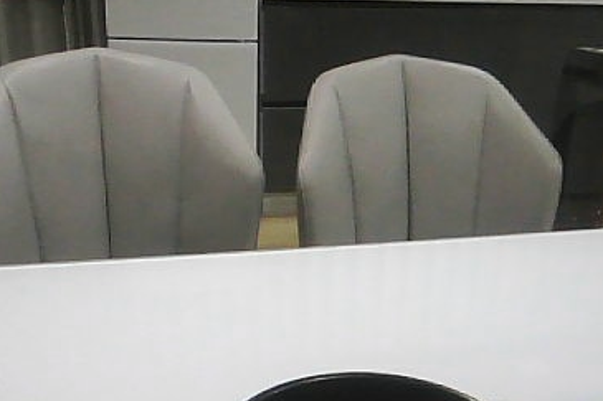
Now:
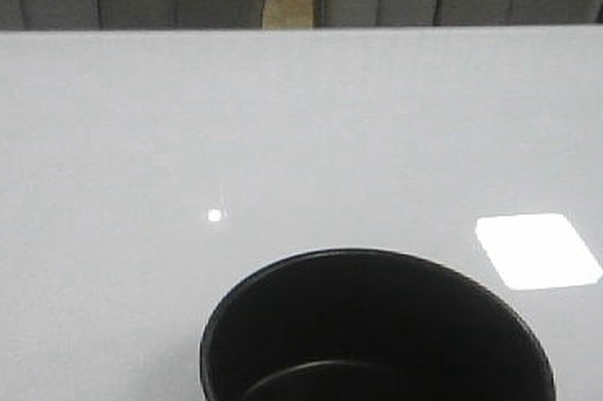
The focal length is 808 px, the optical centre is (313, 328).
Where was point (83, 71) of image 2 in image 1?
[103, 288]
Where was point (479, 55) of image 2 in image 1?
[448, 258]
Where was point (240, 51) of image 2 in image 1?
[239, 266]
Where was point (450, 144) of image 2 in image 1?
[430, 321]
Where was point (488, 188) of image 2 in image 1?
[468, 351]
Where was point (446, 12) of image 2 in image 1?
[419, 245]
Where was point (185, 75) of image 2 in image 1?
[192, 285]
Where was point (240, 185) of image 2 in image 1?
[244, 361]
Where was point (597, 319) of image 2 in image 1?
out of view
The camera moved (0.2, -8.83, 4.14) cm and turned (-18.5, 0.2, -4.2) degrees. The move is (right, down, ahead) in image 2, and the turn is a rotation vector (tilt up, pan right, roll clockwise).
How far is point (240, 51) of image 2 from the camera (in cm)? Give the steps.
Match in image 1: (239, 266)
Lens distortion: small
Corrected for the turn = (239, 266) rotated by (18.5, -0.2, 4.2) degrees = (245, -19)
Disparity in y = -19 - 51 = -70 px
Pixels from centre = -19 - 328 = -347 px
Depth = (focal length · move down - pixels from centre · move ahead) / disparity = (808 · (-8.83) - (-347) · 4.14) / (-70) = (-7134.64 - (-1436.58)) / (-70) = -5698.06 / (-70) = 81.4 cm
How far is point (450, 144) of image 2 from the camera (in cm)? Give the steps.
Match in image 1: (430, 321)
Lens distortion: small
Corrected for the turn = (430, 321) rotated by (18.5, -0.2, 4.2) degrees = (444, 59)
Disparity in y = 59 - 144 = -85 px
Pixels from centre = 59 - 328 = -269 px
Depth = (focal length · move down - pixels from centre · move ahead) / disparity = (808 · (-8.83) - (-269) · 4.14) / (-85) = (-7134.64 - (-1113.66)) / (-85) = -6020.98 / (-85) = 70.8 cm
